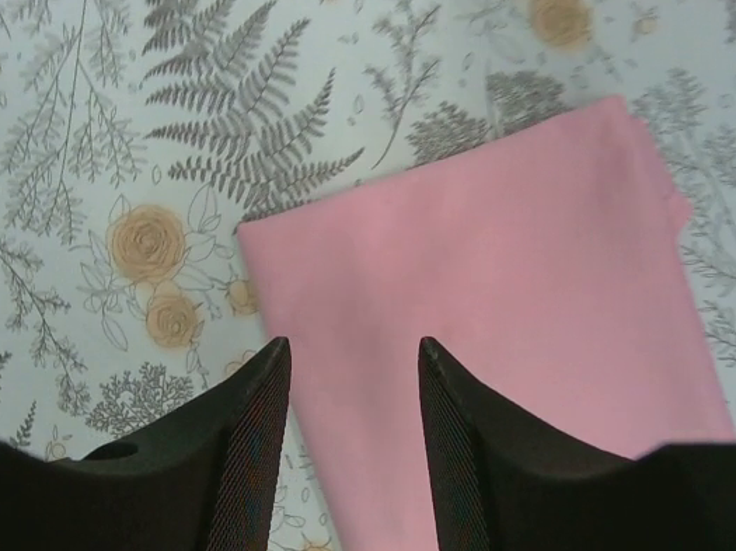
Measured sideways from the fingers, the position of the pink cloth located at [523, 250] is eight centimetres right.
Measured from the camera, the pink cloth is twenty-seven centimetres away.
